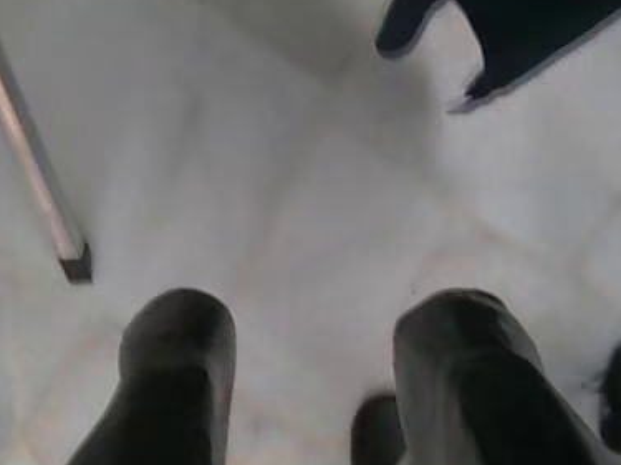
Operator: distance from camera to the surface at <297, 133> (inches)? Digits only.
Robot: 23.1
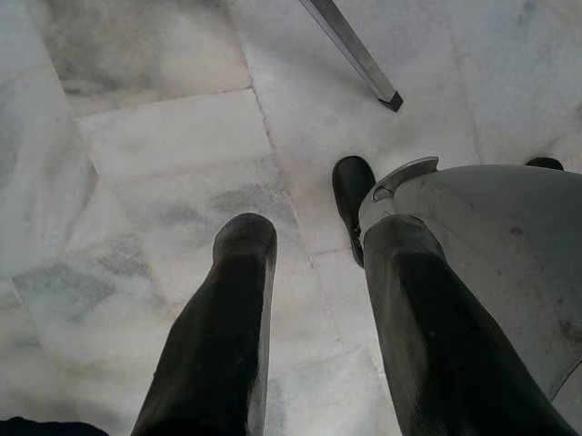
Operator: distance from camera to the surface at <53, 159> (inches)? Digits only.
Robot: 22.7
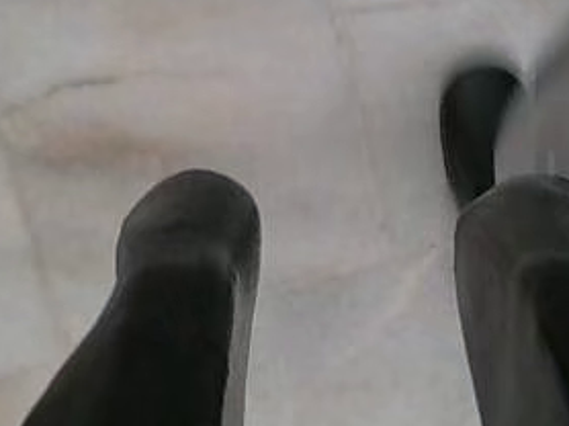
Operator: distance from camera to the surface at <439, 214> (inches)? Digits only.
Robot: 23.1
